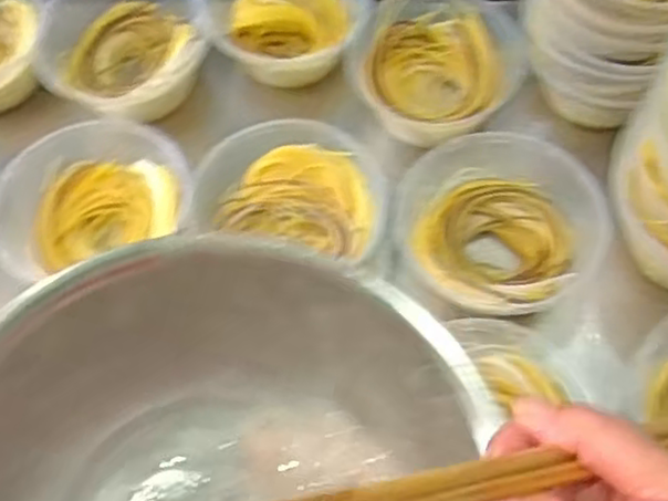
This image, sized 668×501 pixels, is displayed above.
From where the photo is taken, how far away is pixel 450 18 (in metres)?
0.779

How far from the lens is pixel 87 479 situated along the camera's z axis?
43.7cm

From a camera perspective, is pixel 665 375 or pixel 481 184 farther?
pixel 481 184

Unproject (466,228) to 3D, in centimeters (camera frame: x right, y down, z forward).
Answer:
(11.8, -2.0, 69.1)

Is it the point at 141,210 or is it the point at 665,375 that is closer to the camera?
the point at 665,375

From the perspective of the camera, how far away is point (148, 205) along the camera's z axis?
73.0 cm

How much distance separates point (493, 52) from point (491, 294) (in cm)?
27.9

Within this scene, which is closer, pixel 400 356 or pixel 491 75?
pixel 400 356

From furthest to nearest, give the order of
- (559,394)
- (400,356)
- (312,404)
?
(559,394) → (312,404) → (400,356)

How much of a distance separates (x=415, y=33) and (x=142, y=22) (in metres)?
0.292

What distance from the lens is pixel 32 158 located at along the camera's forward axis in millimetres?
713

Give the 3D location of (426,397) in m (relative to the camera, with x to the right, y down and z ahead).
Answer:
(0.051, 0.081, 0.429)

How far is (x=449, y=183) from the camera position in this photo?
0.692 m

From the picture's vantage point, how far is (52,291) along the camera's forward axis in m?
0.367

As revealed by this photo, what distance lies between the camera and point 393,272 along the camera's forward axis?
25.47 inches

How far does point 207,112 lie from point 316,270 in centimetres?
52.2

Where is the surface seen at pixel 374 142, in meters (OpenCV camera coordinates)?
(0.043, -0.115, 0.821)

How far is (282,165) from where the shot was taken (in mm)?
722

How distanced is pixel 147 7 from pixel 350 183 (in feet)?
1.034

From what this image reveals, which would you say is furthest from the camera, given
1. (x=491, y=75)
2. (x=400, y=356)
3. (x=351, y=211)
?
(x=491, y=75)

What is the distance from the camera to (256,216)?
701 millimetres

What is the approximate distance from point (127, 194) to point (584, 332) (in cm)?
43.4

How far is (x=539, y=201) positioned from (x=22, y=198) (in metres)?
0.465
